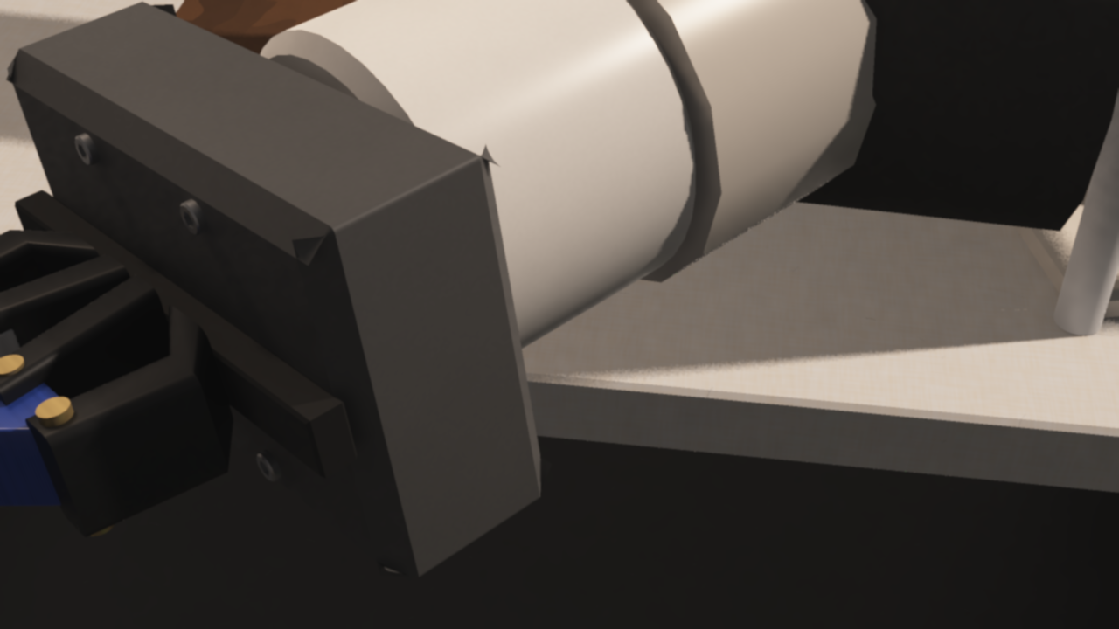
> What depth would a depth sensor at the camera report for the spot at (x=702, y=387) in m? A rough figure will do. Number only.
0.52
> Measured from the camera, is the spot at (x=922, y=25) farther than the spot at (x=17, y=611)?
Nope
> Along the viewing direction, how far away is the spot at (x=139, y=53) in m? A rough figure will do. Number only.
0.24
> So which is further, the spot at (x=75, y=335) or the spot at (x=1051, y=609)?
spot at (x=1051, y=609)
